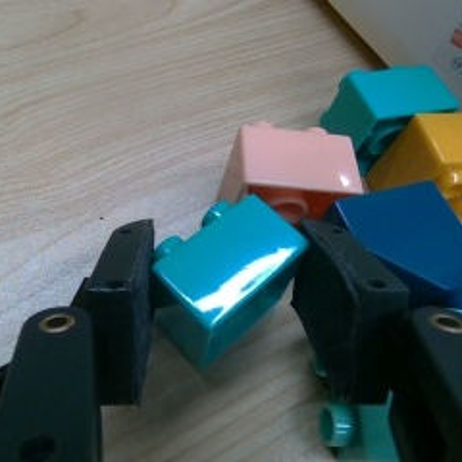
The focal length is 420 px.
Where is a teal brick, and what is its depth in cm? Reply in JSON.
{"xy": [226, 278], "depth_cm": 7.9}
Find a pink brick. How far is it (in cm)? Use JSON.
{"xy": [291, 164], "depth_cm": 10.8}
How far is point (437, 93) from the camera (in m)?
0.129
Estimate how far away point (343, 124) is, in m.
0.136
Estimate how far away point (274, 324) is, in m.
0.119
